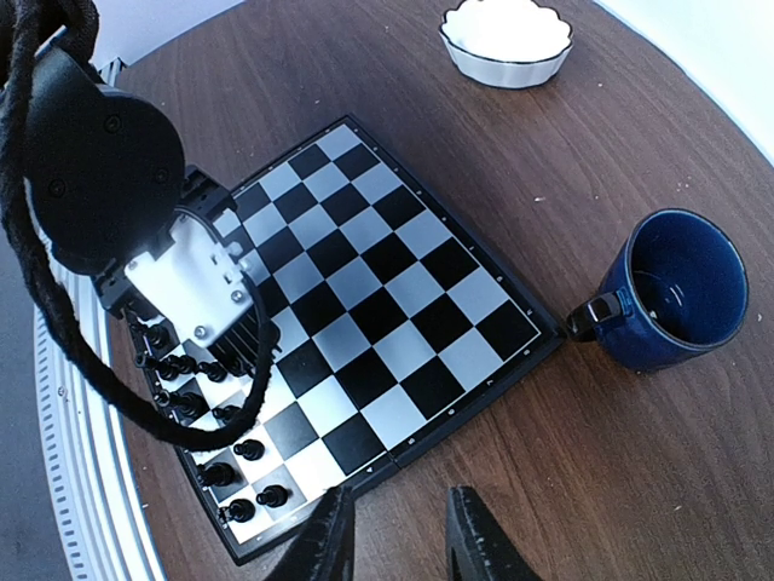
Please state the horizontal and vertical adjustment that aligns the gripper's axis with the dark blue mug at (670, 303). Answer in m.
You'd move 0.206 m right and 0.028 m down.
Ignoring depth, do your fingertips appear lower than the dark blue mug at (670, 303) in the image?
Yes.
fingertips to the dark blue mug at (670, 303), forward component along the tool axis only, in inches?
I'd say 6.8 in.
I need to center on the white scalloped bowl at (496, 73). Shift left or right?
For the white scalloped bowl at (496, 73), it's right.
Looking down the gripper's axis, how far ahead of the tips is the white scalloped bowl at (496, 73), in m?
Something like 0.344 m.
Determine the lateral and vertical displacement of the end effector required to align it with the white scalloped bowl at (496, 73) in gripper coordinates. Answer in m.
Shift 0.097 m right and 0.135 m up.
